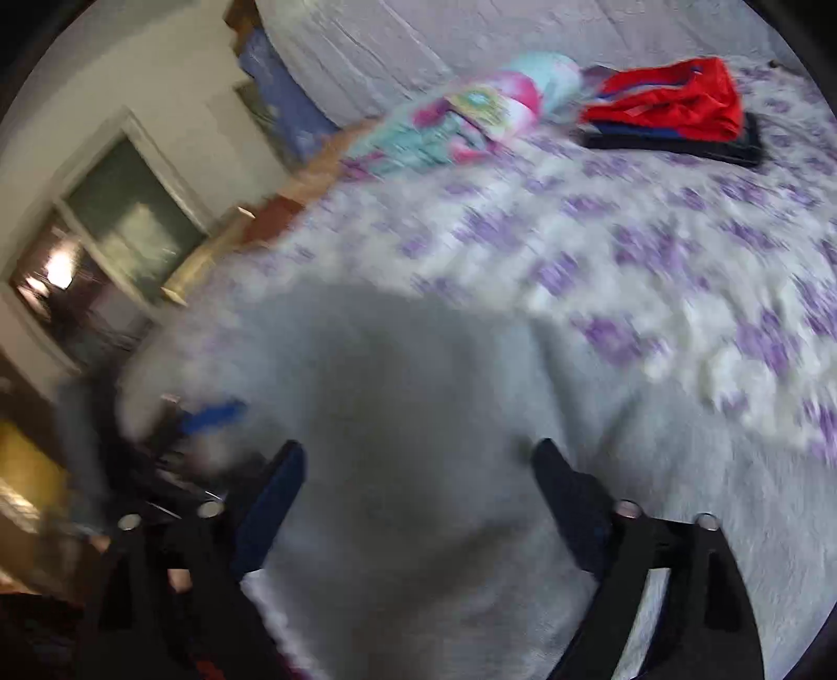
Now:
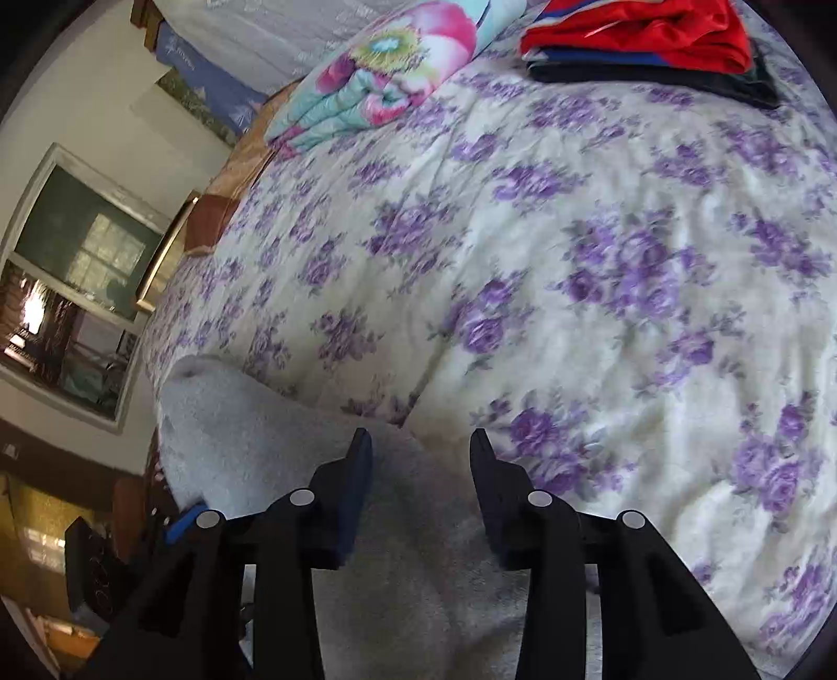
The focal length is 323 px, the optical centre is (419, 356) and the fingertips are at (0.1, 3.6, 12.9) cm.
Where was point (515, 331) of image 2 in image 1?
[580, 280]
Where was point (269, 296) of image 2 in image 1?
[356, 268]
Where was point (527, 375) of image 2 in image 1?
[591, 300]
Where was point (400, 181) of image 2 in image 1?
[484, 198]
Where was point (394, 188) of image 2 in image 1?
[479, 202]
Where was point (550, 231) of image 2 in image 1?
[599, 230]
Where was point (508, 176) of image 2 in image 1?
[568, 201]
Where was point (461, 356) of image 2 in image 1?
[542, 293]
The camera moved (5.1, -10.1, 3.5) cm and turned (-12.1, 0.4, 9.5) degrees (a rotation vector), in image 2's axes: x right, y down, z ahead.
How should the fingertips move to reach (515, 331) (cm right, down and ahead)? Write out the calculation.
In image 1: (580, 280)
Lens distortion: too large to triangulate
Depth: about 15.1 cm
Right of the camera = (x - centre x) * depth / focal length = (515 - 419) * 15.1 / 323 = 4.5 cm
Down from the camera = (y - centre y) * depth / focal length = (331 - 356) * 15.1 / 323 = -1.2 cm
From the fingertips = (right, down, depth) - fingertips = (4.5, -1.2, 15.1) - (0.1, 3.6, 12.9) = (4.4, -4.8, 2.2) cm
Between the fingers? no
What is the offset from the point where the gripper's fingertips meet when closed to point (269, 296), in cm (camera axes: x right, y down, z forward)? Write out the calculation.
In image 1: (356, 268)
Lens distortion: small
Without the rotation = (356, 268) rotated by (12.1, -0.4, -9.5) degrees = (328, 202)
Shift in y = 202 - 296 = -94 px
Pixels from centre = 202 - 356 = -154 px
Depth = (focal length * move down - pixels from centre * move ahead) / shift = (323 * (-10.1) - (-154) * 3.5) / (-94) = (-3262.3 - (-539)) / (-94) = -2723.3 / (-94) = 29.0 cm
Right of the camera: about -14.8 cm
Down from the camera: about -5.8 cm
From the fingertips = (right, down, depth) - fingertips = (-14.8, -5.8, 29.0) - (0.1, 3.6, 12.9) = (-14.9, -9.4, 16.1) cm
Between the fingers? no
